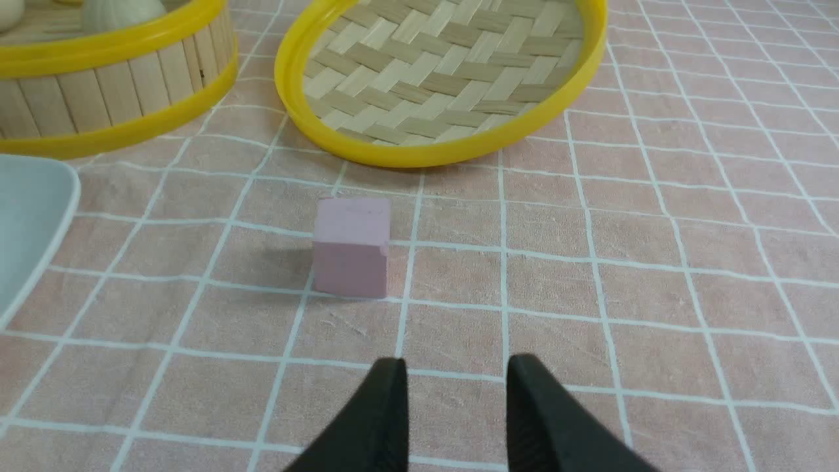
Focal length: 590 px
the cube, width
3.3 cm
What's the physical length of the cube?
4.7 cm
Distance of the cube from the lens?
27.3 cm
